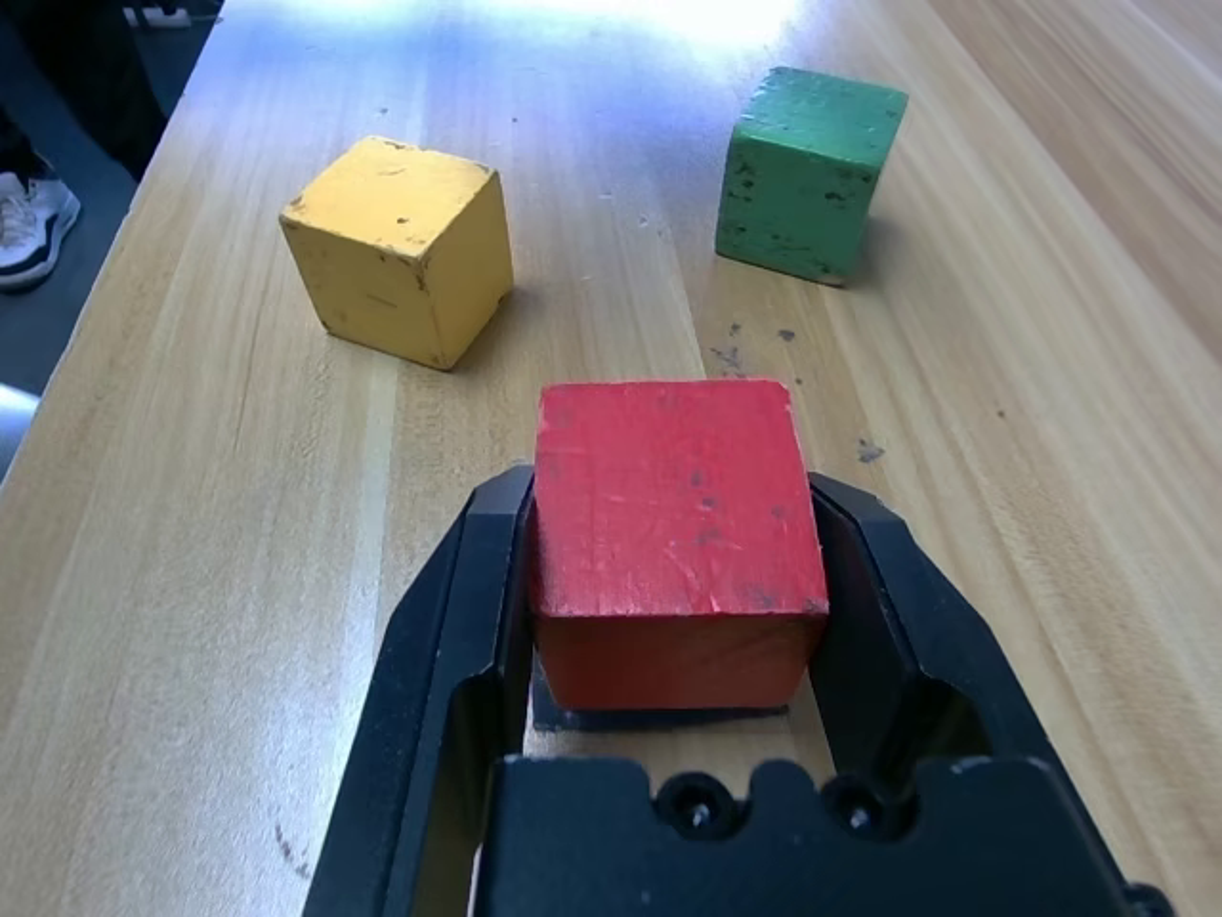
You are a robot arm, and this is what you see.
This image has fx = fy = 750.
Using the usual image convention with the origin at the top-left corner, which has a greater row index: the small matte yellow cube located at (396, 234) or the red block located at (680, 587)? -> The red block.
Would the green block located at (812, 134) be in the half of this photo touching the neighbouring image if the neighbour went on the right? -> Yes.
If the green block located at (812, 134) and the small matte yellow cube located at (396, 234) are sorted by x with reverse=True, which ends up last, the small matte yellow cube located at (396, 234) or the green block located at (812, 134)? -> The small matte yellow cube.
If a torch held at the camera lights two identical objects, which ends up lit more weakly, the small matte yellow cube located at (396, 234) or the red block located at (680, 587)? -> The small matte yellow cube.
